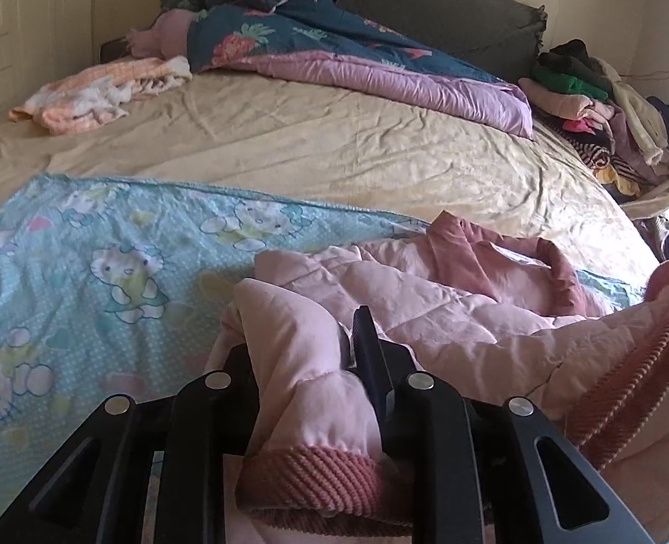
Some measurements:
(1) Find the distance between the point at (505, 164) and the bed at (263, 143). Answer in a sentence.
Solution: It comes to 57.7 cm.
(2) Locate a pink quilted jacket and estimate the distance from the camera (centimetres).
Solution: (453, 305), 25.0 cm
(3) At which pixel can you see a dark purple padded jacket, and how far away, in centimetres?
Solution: I can't see the dark purple padded jacket here.
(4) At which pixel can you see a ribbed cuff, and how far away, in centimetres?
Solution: (312, 484), 5.9 cm
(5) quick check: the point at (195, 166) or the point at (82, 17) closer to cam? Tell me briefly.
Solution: The point at (195, 166), by the look of it.
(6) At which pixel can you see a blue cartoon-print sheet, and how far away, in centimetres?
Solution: (63, 273), 27.0 cm
